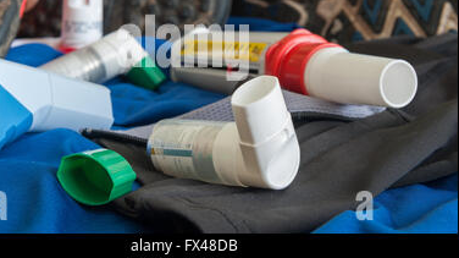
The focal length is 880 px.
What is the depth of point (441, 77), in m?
0.472
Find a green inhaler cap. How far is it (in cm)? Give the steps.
Location: (95, 176)
Opposite edges: (56, 175), (136, 177)
Size in the image = √((136 - 56)² + (177 - 175)²) = 80 px
Physical size ≈ 3.2 cm
Distance = focal length × physical size / size in the image = 880 × 3.2 / 80 = 35.2 cm
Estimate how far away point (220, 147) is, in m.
0.350
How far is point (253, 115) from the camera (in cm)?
31.8
